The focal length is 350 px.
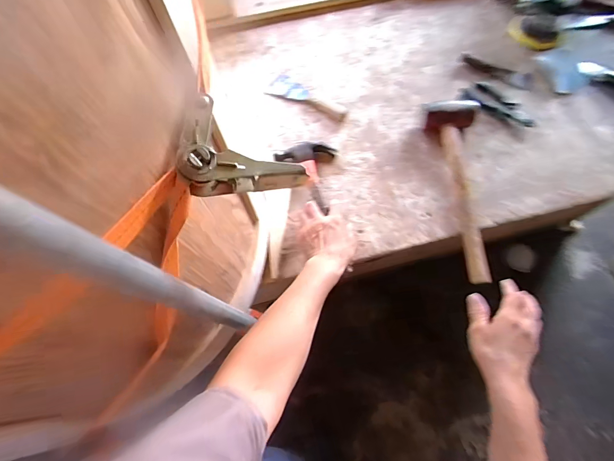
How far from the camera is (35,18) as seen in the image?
159 millimetres

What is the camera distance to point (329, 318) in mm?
1310

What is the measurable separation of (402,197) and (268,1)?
0.603 meters

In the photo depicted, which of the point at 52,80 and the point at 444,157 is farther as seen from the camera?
the point at 444,157

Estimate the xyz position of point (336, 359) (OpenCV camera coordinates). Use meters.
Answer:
(0.109, 0.480, 1.291)

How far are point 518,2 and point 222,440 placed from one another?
36.47 inches

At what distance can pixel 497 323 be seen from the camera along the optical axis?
1.567ft

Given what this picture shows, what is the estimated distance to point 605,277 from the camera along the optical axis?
4.683 ft

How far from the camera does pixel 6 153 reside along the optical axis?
16.4cm

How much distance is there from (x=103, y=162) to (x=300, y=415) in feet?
3.903

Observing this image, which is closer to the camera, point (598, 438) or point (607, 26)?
point (607, 26)

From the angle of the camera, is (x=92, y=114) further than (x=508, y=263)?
No

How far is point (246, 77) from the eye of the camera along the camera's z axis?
80.4 centimetres

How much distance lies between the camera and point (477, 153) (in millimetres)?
679

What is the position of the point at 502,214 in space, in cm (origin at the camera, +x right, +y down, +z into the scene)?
(36.5, -3.0, 64.8)

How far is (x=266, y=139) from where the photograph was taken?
760mm

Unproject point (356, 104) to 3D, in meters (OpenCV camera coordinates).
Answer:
(0.109, -0.275, 0.759)

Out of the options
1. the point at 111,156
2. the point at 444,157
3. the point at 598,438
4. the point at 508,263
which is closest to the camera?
the point at 111,156

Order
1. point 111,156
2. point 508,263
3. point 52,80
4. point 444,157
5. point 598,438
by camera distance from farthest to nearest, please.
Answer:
1. point 508,263
2. point 598,438
3. point 444,157
4. point 111,156
5. point 52,80

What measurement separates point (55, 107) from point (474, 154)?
681 millimetres

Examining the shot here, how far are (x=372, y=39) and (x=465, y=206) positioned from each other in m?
0.476

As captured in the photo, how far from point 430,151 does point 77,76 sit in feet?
2.120

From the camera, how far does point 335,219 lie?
1.972 ft
